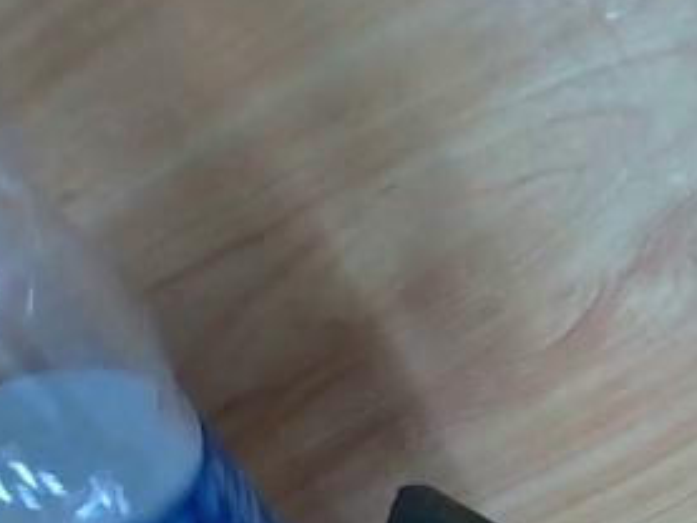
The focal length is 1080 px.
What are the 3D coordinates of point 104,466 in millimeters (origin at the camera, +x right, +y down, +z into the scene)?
(-29, 25, 126)

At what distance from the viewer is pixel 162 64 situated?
0.155 metres

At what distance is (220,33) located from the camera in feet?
0.506

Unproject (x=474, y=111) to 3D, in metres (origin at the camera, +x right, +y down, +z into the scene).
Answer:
(0.017, -0.021, 0.162)

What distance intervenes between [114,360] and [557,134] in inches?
2.86

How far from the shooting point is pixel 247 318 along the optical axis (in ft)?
0.571

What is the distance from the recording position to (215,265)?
16.9 cm

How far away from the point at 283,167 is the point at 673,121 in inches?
2.13

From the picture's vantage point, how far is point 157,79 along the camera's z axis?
0.512 ft

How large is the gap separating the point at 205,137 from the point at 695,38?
6.7 centimetres

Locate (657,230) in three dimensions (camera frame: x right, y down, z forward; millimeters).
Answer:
(44, -4, 172)

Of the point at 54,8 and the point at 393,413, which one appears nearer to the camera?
the point at 54,8

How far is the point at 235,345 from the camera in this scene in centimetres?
17.6

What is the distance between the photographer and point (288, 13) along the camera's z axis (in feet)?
0.504

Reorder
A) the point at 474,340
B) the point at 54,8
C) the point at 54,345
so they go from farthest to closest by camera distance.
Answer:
the point at 474,340 > the point at 54,8 > the point at 54,345

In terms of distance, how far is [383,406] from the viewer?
183 millimetres

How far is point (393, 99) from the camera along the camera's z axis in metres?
0.160

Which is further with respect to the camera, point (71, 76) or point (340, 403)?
point (340, 403)

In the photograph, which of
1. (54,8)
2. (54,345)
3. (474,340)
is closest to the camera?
(54,345)

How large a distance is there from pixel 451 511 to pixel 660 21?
0.074m

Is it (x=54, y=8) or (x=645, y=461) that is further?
(x=645, y=461)
